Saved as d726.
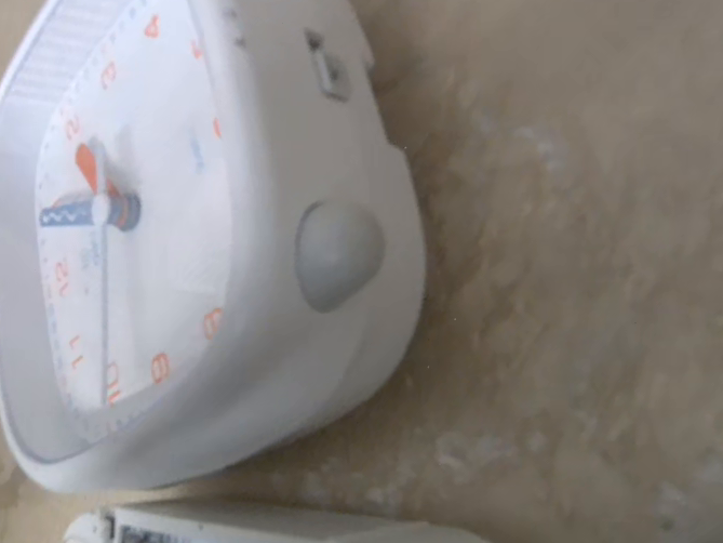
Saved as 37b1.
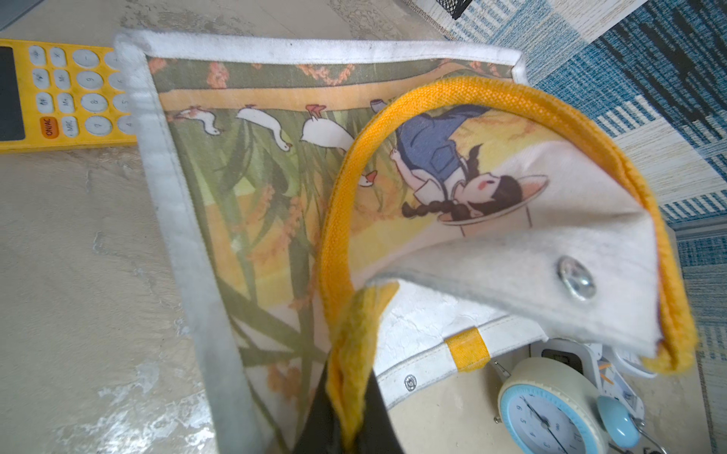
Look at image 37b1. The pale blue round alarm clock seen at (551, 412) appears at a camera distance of 0.25 meters.
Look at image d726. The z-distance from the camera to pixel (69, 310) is 0.14 meters.
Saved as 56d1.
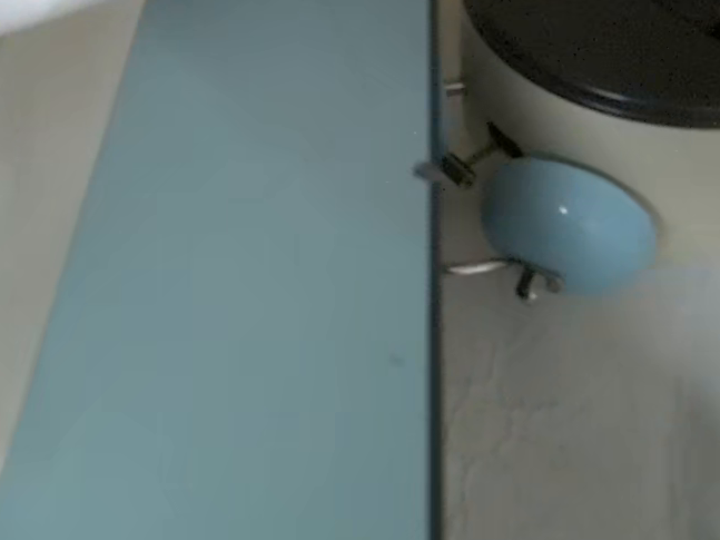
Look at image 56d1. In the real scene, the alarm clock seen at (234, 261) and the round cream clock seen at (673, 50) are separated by 0.10 meters, point to point.
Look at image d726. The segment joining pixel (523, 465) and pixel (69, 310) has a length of 0.09 meters.
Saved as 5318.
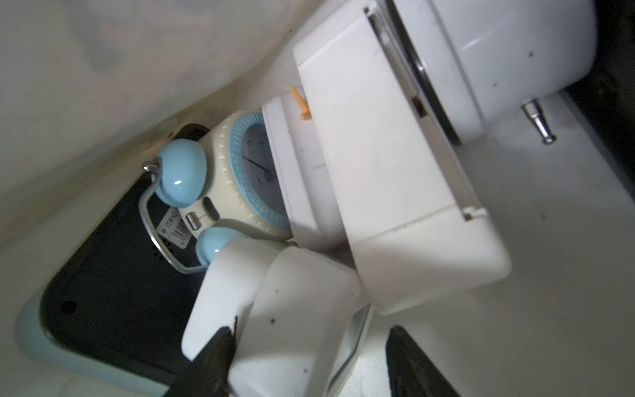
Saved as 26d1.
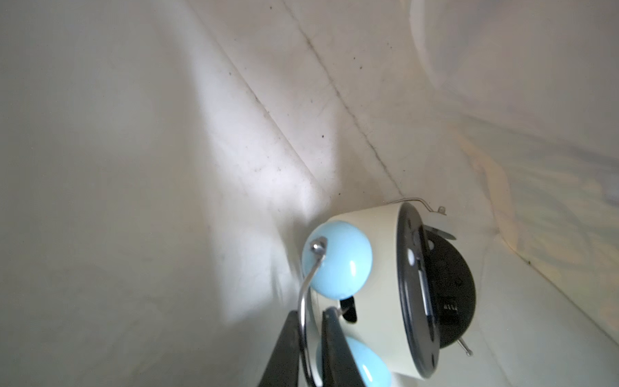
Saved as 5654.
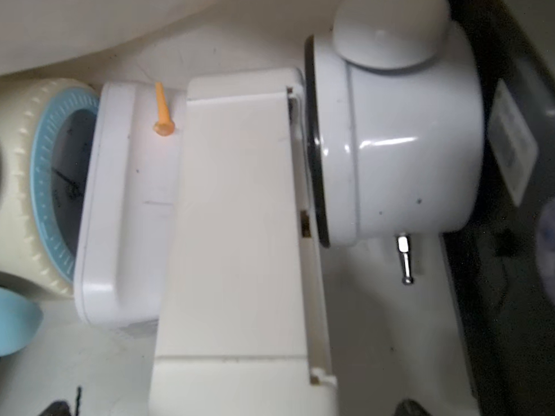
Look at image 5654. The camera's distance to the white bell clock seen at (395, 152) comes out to 0.12 meters.
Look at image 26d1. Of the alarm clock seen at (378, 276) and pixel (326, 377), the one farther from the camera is the alarm clock seen at (378, 276).
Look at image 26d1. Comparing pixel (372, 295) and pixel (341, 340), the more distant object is pixel (372, 295).
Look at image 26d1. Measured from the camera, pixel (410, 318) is 0.11 meters away.
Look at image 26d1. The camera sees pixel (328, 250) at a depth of 0.11 meters.
